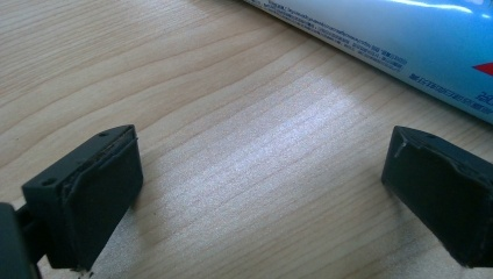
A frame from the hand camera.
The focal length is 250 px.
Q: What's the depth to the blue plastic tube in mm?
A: 93 mm
